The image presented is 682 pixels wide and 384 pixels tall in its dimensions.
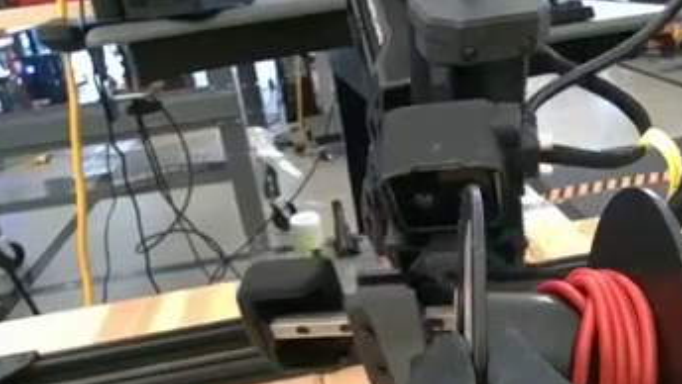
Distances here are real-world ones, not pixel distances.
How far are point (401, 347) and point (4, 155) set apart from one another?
6.949ft

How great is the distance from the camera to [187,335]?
0.53 meters

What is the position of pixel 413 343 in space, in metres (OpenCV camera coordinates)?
(0.029, 0.060, 0.248)

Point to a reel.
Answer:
(619, 353)

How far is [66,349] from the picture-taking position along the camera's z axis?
0.54m

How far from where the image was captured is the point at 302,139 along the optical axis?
357.3 cm

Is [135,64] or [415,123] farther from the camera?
[135,64]

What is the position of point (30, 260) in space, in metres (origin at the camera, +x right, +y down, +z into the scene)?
(-1.256, 0.287, 2.759)

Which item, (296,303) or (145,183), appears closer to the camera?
(296,303)

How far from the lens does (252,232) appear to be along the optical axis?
2161 mm

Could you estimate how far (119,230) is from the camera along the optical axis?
8.684 feet

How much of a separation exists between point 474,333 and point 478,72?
8.49 inches

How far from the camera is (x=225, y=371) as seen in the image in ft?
1.58

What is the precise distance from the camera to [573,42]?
844 millimetres

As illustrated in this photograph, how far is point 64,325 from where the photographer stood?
620 millimetres

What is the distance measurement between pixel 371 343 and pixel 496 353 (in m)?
0.17

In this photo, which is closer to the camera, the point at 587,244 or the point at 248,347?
the point at 248,347

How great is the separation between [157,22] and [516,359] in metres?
0.76
